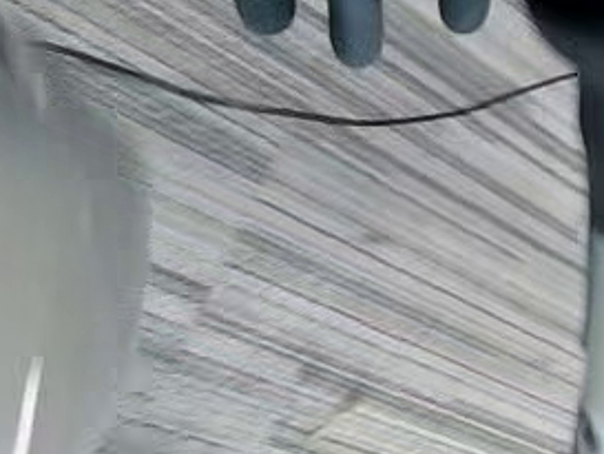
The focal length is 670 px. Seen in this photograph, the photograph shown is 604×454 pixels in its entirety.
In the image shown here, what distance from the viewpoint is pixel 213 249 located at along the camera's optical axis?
65.2 cm

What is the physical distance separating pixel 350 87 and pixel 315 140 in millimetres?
68

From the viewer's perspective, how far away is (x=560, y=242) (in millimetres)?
826

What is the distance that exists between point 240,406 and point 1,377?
51.8cm

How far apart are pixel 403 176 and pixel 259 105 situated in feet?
0.587

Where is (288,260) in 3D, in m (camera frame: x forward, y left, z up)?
(0.682, 0.011, -0.031)

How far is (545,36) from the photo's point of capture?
0.072 metres

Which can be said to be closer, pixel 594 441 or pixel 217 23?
pixel 594 441

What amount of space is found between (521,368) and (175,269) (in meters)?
0.440

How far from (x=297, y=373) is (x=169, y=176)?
23.4cm

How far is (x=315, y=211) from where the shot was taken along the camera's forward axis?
69.0cm

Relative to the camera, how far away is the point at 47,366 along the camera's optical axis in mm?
188

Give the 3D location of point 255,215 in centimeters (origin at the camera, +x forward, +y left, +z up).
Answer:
(66.5, 4.2, 1.2)

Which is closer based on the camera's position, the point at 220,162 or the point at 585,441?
the point at 585,441

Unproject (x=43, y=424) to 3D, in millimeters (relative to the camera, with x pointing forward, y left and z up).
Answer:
(187, 63, -48)

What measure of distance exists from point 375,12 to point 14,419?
13.2 centimetres

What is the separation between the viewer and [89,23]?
0.588 m

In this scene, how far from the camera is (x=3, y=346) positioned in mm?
175

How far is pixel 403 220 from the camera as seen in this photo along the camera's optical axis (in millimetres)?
730

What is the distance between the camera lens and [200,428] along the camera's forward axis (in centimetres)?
66.0

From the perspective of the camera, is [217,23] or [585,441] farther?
[217,23]
